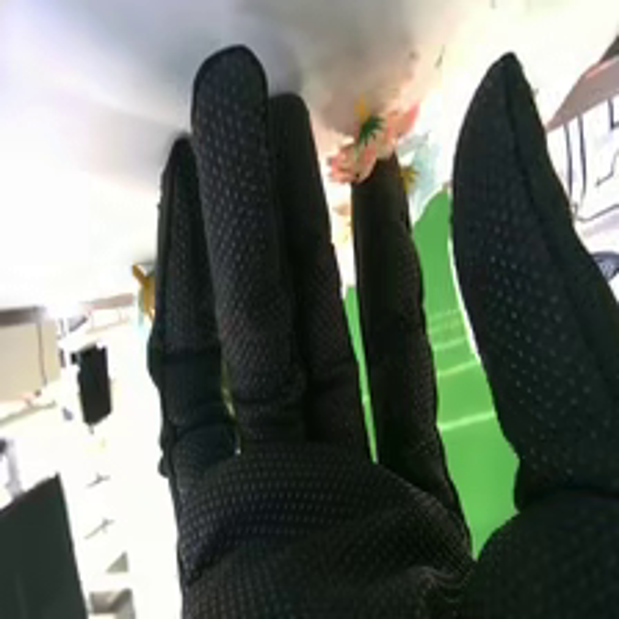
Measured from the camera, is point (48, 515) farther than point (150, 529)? no
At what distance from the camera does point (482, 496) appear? 94.8 cm
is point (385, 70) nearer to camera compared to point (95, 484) yes
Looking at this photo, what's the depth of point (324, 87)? 10.0 cm
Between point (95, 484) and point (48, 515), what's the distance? 237.3 cm
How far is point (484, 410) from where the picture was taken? 91.8 cm
